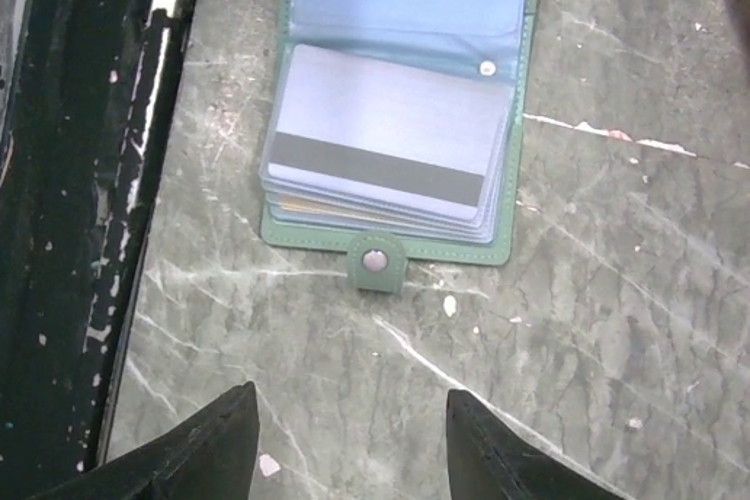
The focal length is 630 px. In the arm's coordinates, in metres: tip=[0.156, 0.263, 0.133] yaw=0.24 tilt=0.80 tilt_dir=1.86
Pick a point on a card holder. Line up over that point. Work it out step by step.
Card holder: at (444, 26)
Spot straight below the gripper: (372, 348)
Offset right in the picture ≈ 0.028 m
Offset up in the picture ≈ 0.132 m
Picture right, in the arm's axes = (cos(yaw), sin(yaw)) = (cos(0.24), sin(0.24)) = (0.971, 0.238)
Picture up, in the arm's axes = (-sin(yaw), cos(yaw)) = (-0.238, 0.971)
Move = offset right × picture right + offset up × picture up = 0.028 × (0.971, 0.238) + 0.132 × (-0.238, 0.971) = (-0.004, 0.135) m
Target = tip + move = (0.156, 0.263) + (-0.004, 0.135) = (0.152, 0.398) m
Length of the move = √((-0.004)² + 0.135²) = 0.135 m
Lined up already (within 0.02 m)? 0.135 ≥ 0.02, so no
